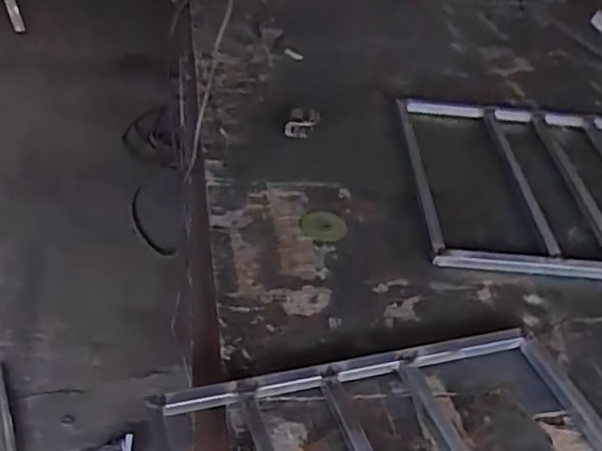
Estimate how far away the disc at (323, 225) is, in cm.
106.0
